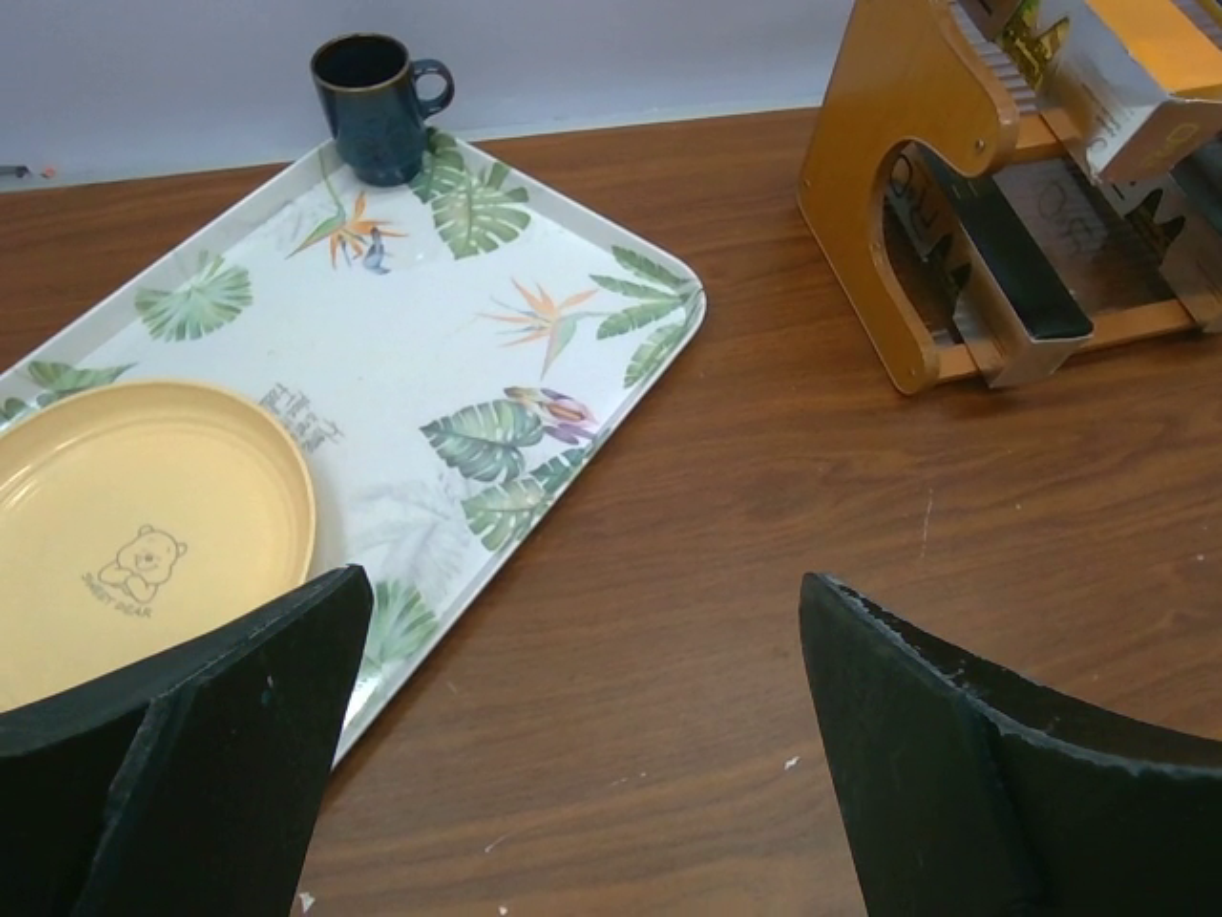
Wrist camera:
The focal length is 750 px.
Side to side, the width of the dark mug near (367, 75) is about 7.6 cm.
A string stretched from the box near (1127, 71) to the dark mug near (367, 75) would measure 44.0 cm.
